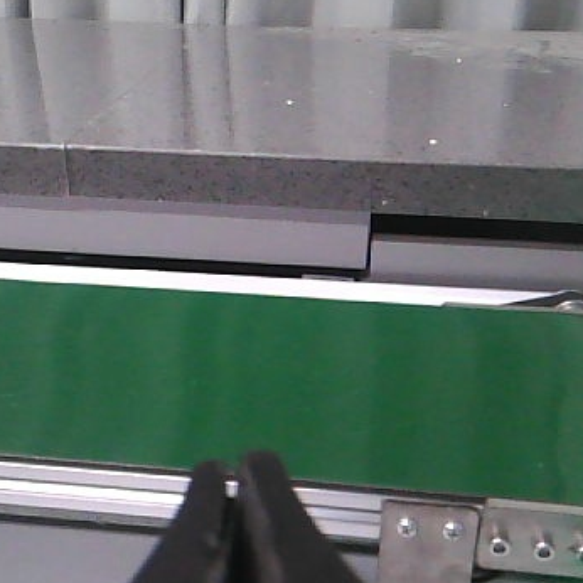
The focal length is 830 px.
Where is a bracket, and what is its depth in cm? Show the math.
Position in the image: (427, 540)
Edges: (377, 572), (470, 580)
Apparent span = √((470 - 377)² + (580 - 572)²) = 93 px
Physical span ≈ 3.3 cm
Depth = focal length × physical span / apparent span = 830 × 3.3 / 93 = 29.5 cm
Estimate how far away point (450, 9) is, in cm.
117.0
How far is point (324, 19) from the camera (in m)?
1.20
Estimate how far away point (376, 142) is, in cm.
61.7
